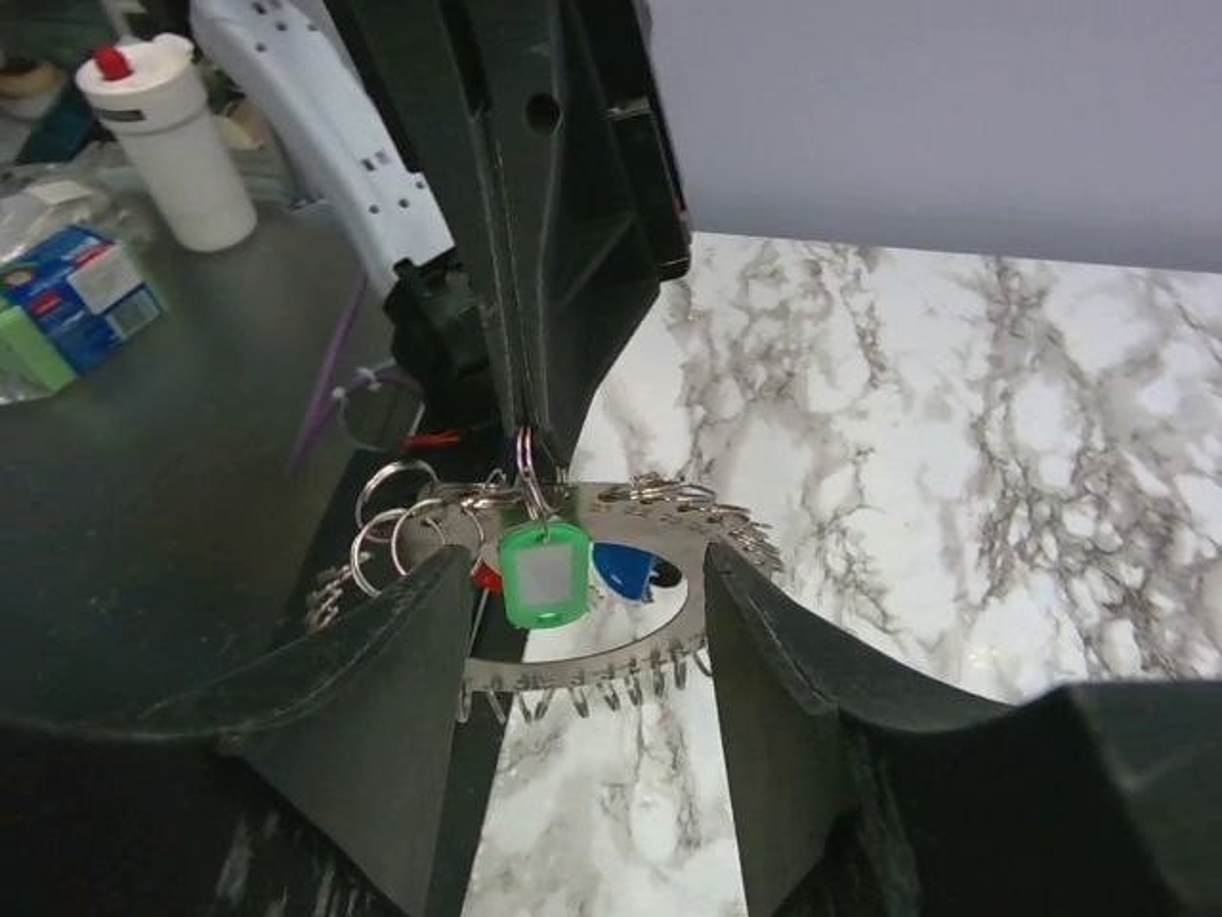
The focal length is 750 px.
Query: Is the green key @ (545, 554) more than 4.6 cm wide from edge to edge? Write 1 for yes and 0 for no.
Result: 0
Query: what's the camera-frame offset from the blue key @ (625, 568) to the green key @ (545, 554) (left/right, up/down, forward/back)? Give it in centimeters.
Result: left: 2.0 cm, up: 0.8 cm, back: 3.2 cm
